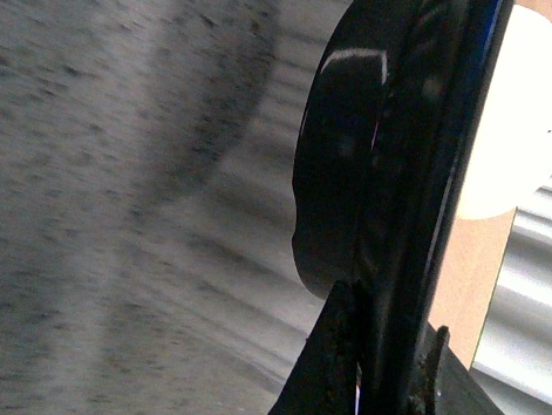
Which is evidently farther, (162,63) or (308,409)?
(162,63)

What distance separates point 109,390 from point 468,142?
0.13 meters

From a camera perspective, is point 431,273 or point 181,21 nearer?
point 431,273

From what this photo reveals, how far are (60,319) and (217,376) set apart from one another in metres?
0.12

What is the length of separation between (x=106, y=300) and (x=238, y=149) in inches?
2.58

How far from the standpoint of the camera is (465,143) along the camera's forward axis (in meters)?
0.06

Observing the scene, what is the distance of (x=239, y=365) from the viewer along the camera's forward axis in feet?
0.80

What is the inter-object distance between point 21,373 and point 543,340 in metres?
0.60

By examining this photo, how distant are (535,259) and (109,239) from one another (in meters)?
0.56

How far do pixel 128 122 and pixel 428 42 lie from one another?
7.5 cm

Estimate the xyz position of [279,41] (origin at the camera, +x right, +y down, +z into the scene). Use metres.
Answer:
(0.001, -0.059, 0.164)

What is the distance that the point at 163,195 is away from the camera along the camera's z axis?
5.40 inches

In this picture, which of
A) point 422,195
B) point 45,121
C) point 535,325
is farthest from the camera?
point 535,325

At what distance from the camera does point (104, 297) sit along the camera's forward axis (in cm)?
13.1

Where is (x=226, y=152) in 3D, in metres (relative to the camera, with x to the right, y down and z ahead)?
(-0.016, -0.018, 0.160)

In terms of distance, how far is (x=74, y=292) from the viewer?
120mm

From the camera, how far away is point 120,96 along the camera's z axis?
0.11m

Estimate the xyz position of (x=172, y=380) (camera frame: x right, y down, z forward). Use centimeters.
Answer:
(-3.9, 6.6, 18.3)

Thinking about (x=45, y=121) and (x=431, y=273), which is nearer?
(x=431, y=273)

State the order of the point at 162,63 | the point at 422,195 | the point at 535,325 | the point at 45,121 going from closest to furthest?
the point at 422,195 → the point at 45,121 → the point at 162,63 → the point at 535,325

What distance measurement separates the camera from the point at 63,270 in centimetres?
11.4

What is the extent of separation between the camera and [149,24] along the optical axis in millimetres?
109

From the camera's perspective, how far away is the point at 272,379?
11.98 inches
